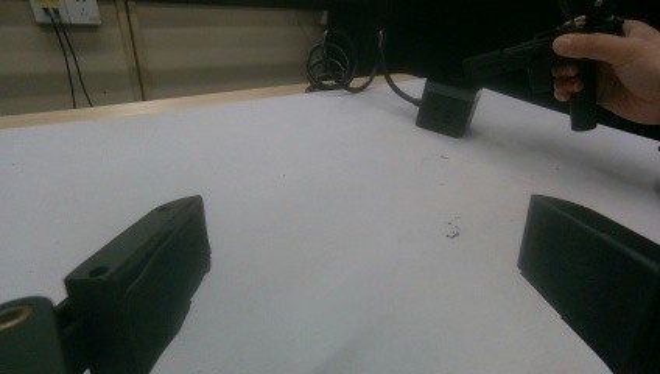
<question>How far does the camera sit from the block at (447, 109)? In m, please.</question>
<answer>Approx. 0.390 metres</answer>
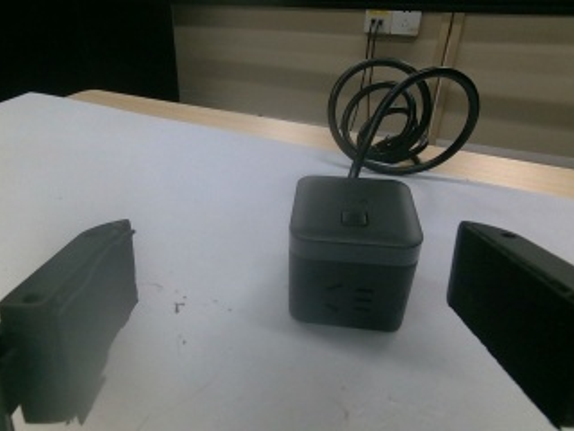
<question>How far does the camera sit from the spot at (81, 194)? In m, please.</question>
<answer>Approx. 0.310 metres</answer>
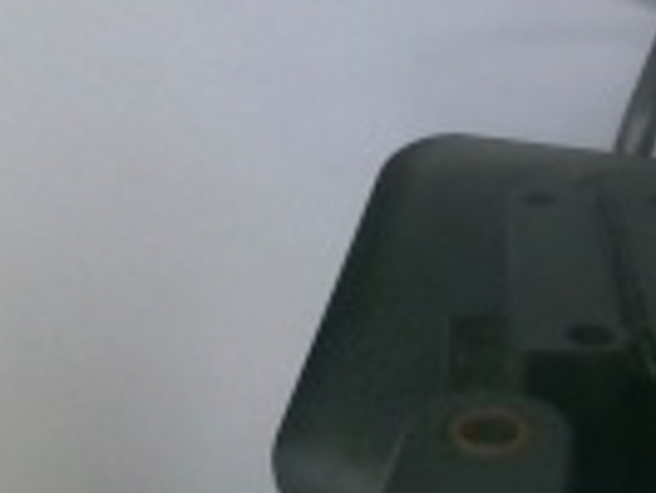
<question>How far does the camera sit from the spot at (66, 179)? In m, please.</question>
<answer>Approx. 0.232 metres</answer>
